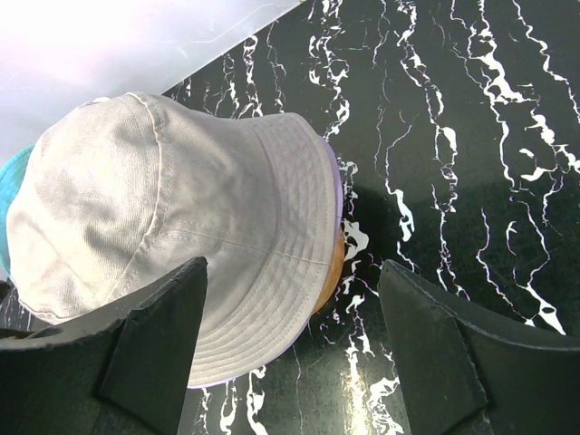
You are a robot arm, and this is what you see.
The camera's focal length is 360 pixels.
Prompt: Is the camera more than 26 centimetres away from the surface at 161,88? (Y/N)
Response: Y

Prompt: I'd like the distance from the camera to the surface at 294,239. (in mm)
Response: 246 millimetres

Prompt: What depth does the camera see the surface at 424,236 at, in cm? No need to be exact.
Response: 32 centimetres

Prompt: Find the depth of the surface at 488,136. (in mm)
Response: 312 millimetres

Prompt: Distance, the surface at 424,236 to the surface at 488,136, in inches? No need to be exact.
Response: 4 inches

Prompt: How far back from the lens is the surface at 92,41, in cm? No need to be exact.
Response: 52 centimetres

